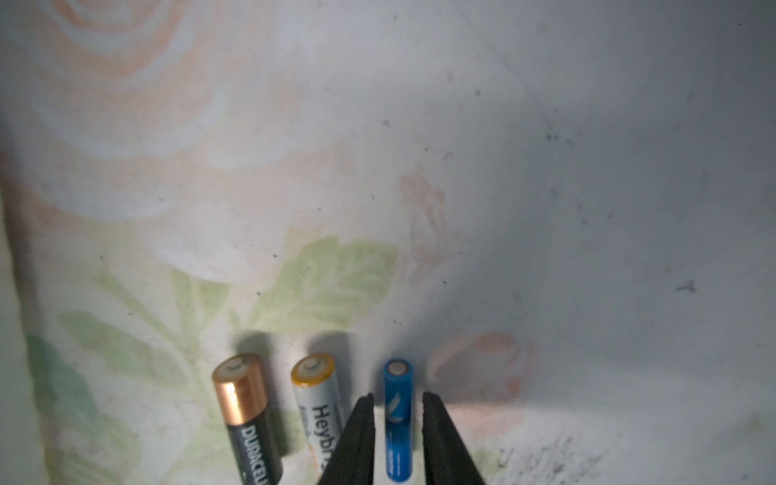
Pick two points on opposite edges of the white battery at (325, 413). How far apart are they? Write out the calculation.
Physical size ≈ 1.3 cm
Opposite edges: (301, 418), (341, 410)
Size in the image = √((341 - 301)² + (418 - 410)²) = 41 px
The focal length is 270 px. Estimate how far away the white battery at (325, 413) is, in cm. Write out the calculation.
Distance from the camera = focal length · physical size / size in the image = 270 · 1.3 / 41 = 8.6 cm
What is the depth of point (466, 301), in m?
0.089
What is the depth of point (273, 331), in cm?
9.4
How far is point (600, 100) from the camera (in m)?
0.073
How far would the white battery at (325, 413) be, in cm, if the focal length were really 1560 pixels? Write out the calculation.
Distance from the camera = focal length · physical size / size in the image = 1560 · 1.3 / 41 = 49.5 cm
